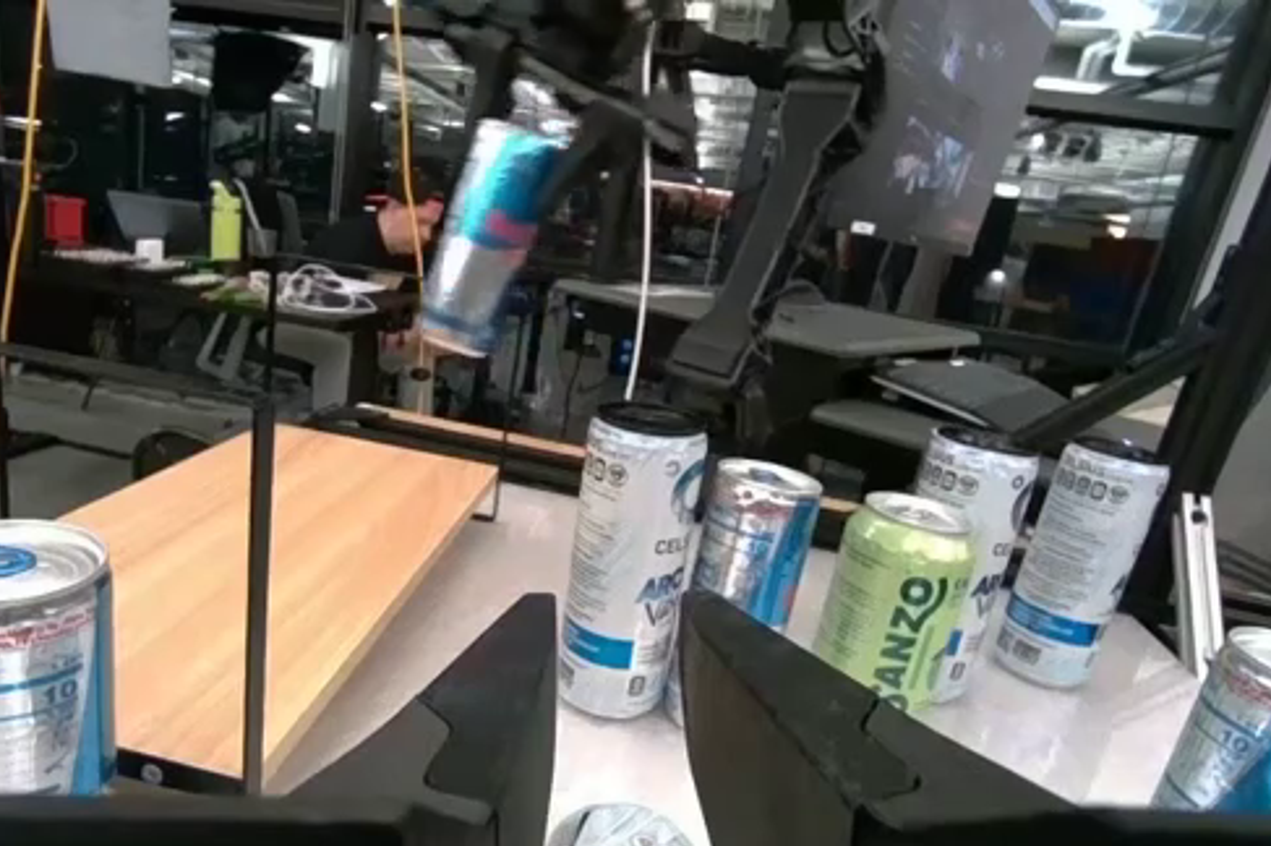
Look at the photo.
Operator: Someone meant to say 'the right one' of the green can at (906, 544) and the silver can at (645, 445), as the camera sees them, but said 'the left one' by mistake. Which did they intend, the silver can at (645, 445) or the green can at (906, 544)?
Robot: The green can.
Operator: If the arm carries something sideways from the green can at (906, 544) to the silver can at (645, 445), which direction does it move across the picture, right or left?
Robot: Left.
